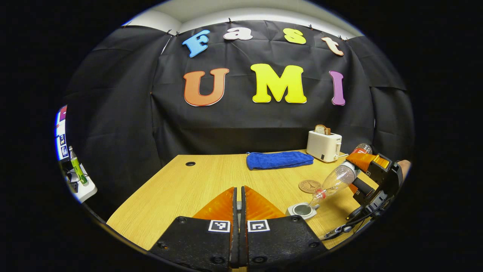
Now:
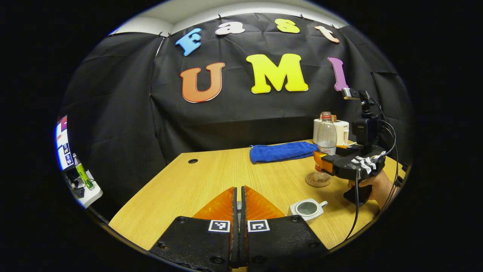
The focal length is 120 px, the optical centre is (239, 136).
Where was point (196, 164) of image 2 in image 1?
[194, 166]
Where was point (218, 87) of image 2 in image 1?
[220, 93]
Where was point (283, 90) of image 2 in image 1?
[283, 101]
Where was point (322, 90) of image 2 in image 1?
[319, 104]
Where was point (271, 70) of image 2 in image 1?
[273, 80]
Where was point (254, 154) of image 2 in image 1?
[251, 161]
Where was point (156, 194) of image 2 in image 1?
[154, 195]
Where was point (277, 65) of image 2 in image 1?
[279, 75]
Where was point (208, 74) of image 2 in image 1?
[211, 79]
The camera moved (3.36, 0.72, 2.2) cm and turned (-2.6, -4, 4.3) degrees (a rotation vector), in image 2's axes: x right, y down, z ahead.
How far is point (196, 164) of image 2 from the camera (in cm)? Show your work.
In image 1: (194, 166)
Lens distortion: too large to triangulate
Estimated depth ≈ 52.3 cm
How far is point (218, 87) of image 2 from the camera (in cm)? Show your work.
In image 1: (220, 93)
Lens distortion: too large to triangulate
Estimated depth ≈ 63.5 cm
